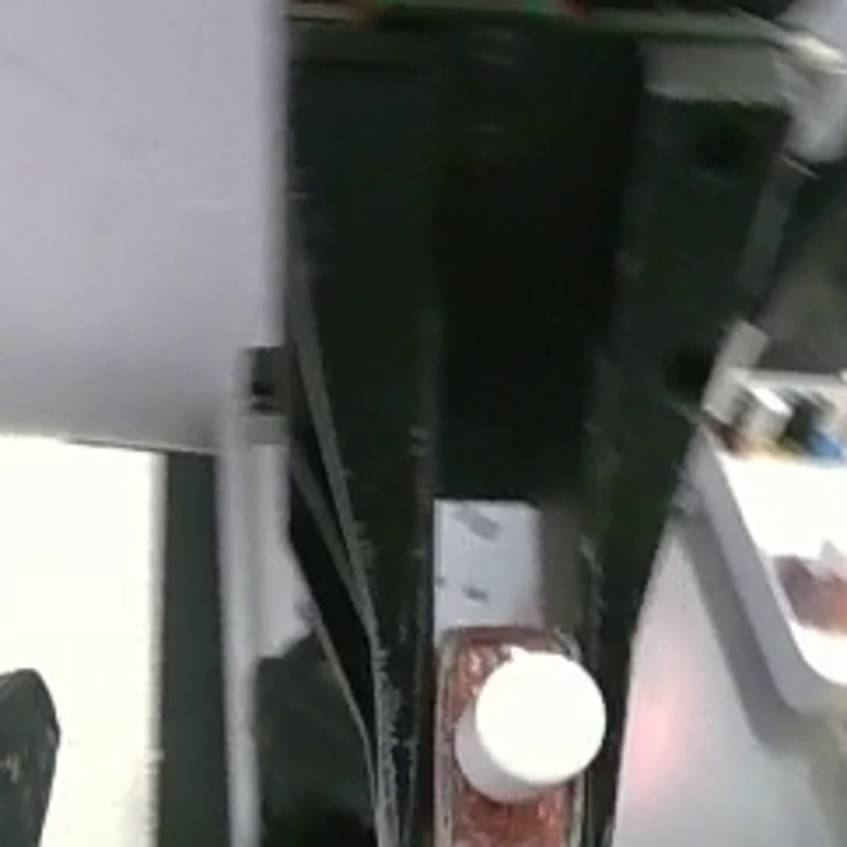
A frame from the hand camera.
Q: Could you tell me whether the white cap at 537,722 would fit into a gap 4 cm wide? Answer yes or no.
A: Yes
